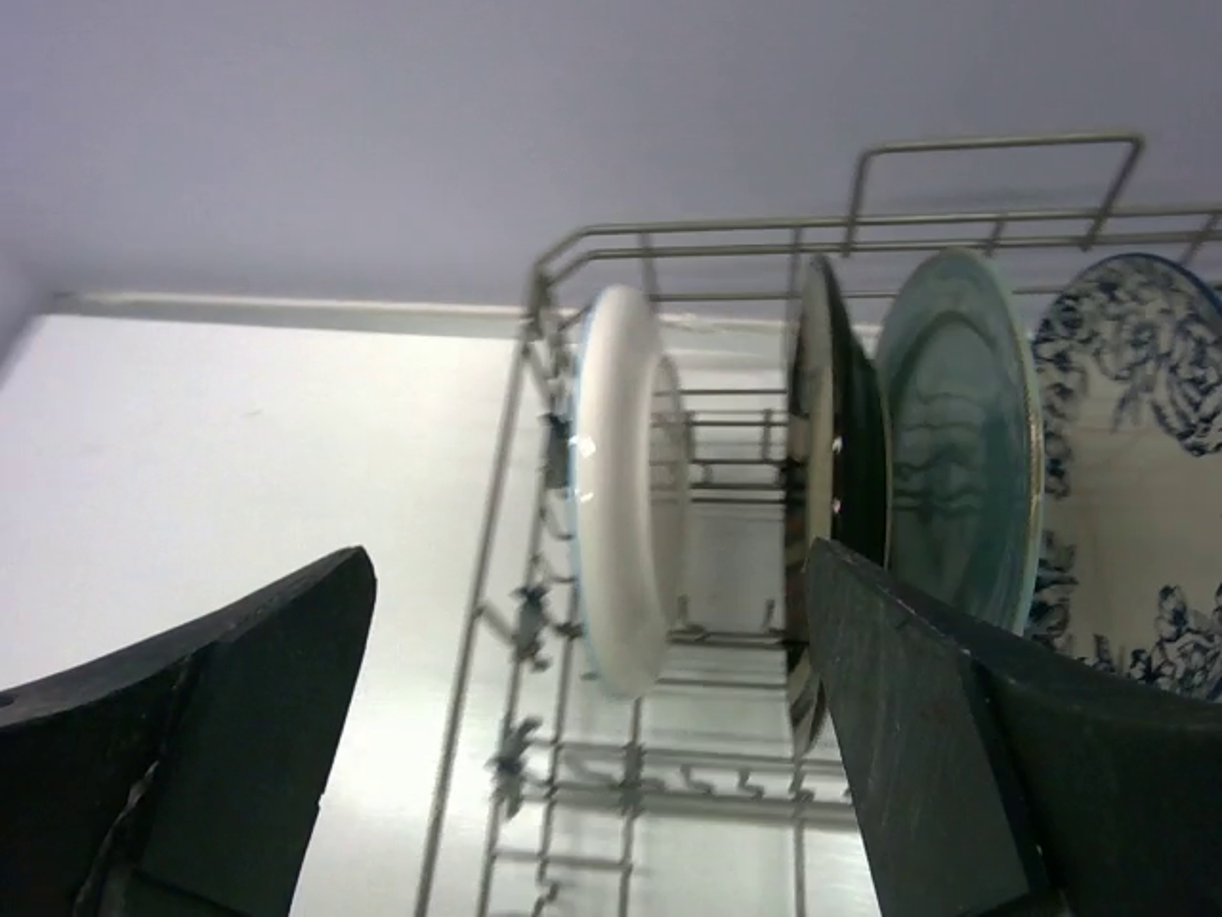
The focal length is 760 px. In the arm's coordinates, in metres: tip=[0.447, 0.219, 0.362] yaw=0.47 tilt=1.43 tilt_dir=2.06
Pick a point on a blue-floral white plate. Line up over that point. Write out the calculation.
Blue-floral white plate: at (1127, 602)
Going straight down, the gripper lands at: (687, 798)
Offset right in the image ≈ 0.206 m
Offset up in the image ≈ 0.057 m
Image right, in the arm's axes = (cos(yaw), sin(yaw)) = (cos(0.47), sin(0.47)) = (0.892, 0.453)
Image up, in the arm's axes = (-sin(yaw), cos(yaw)) = (-0.453, 0.892)
Move = offset right × image right + offset up × image up = 0.206 × (0.892, 0.453) + 0.057 × (-0.453, 0.892) = (0.158, 0.144) m
Target = tip + move = (0.447, 0.219) + (0.158, 0.144) = (0.605, 0.363) m
Distance to move = √(0.158² + 0.144²) = 0.214 m
Lined up before the move (within 0.02 m)? 0.214 ≥ 0.02, so no
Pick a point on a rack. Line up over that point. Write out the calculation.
Rack: at (548, 772)
Going straight down, the gripper lands at: (687, 798)
Offset right in the image ≈ -0.080 m
Offset up in the image ≈ 0.016 m
Image right, in the arm's axes = (cos(yaw), sin(yaw)) = (cos(0.47), sin(0.47)) = (0.892, 0.453)
Image up, in the arm's axes = (-sin(yaw), cos(yaw)) = (-0.453, 0.892)
Move = offset right × image right + offset up × image up = -0.080 × (0.892, 0.453) + 0.016 × (-0.453, 0.892) = (-0.079, -0.022) m
Target = tip + move = (0.447, 0.219) + (-0.079, -0.022) = (0.368, 0.197) m
Distance to move = √((-0.079)² + (-0.022)²) = 0.082 m
Lined up before the move (within 0.02 m)? 0.082 ≥ 0.02, so no
